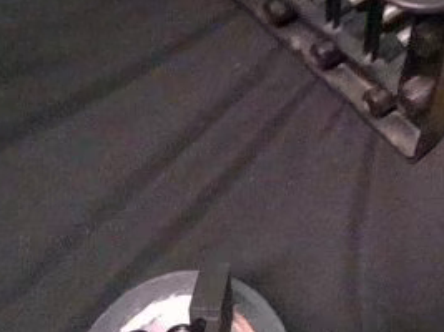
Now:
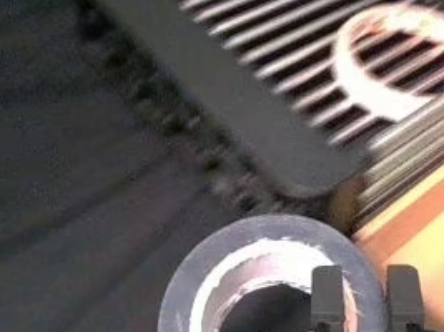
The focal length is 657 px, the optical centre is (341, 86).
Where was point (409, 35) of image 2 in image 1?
out of view
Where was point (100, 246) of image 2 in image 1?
[164, 109]
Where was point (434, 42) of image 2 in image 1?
out of view
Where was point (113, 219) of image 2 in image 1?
[177, 81]
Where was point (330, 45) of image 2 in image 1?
out of view
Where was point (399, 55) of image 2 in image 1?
out of view
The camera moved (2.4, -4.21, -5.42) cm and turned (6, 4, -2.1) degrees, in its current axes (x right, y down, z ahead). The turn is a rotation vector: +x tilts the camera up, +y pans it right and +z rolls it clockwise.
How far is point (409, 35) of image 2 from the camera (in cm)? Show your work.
In image 1: out of view, so can't triangulate
Depth by eye ≈ 44.2 cm
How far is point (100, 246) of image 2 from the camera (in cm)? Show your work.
In image 1: (164, 109)
Lens distortion: small
Without the rotation = (164, 109) rotated by (-6, -4, 2.1) degrees = (110, 172)
Disparity in y = 172 − 246 = -74 px
Pixels from centre = 172 − 86 = 86 px
Depth = (focal length × move down − pixels from centre × move ahead) ÷ disparity = (657 × (-4.21) − 86 × (-5.42)) ÷ (-74) = (-2765.97 − (-466.12)) ÷ (-74) = -2299.85 ÷ (-74) = 31.1 cm
